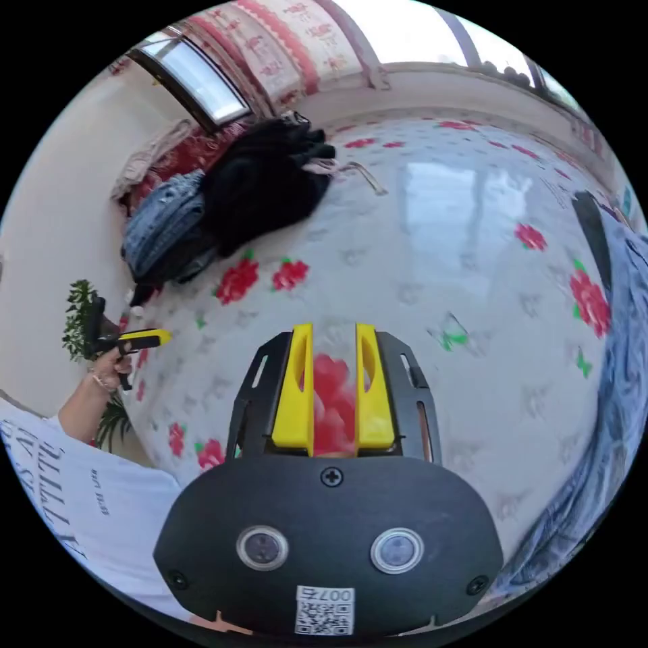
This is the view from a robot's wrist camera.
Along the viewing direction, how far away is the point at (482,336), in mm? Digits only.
185
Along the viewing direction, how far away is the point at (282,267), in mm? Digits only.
366
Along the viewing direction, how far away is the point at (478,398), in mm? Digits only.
163
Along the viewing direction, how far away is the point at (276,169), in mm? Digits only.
283
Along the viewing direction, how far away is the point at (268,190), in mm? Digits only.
329
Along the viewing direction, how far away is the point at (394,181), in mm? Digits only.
358
